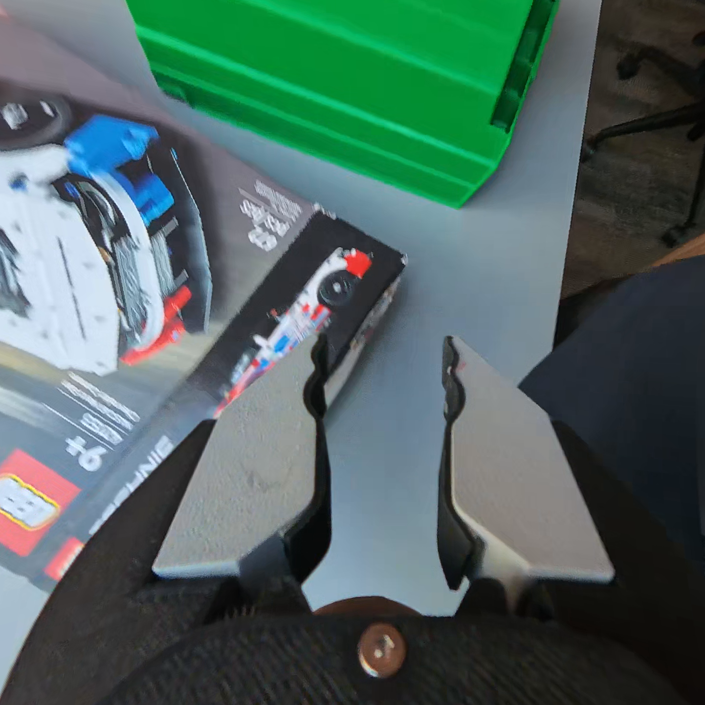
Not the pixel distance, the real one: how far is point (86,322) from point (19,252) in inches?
About 2.4 in.

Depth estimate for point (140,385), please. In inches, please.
About 9.2 in.

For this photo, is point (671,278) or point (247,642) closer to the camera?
Point (247,642).

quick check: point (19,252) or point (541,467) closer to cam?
Point (541,467).

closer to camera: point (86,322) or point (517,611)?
Point (517,611).

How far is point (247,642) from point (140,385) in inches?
About 8.4 in.

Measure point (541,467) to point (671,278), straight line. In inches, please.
About 9.0 in.

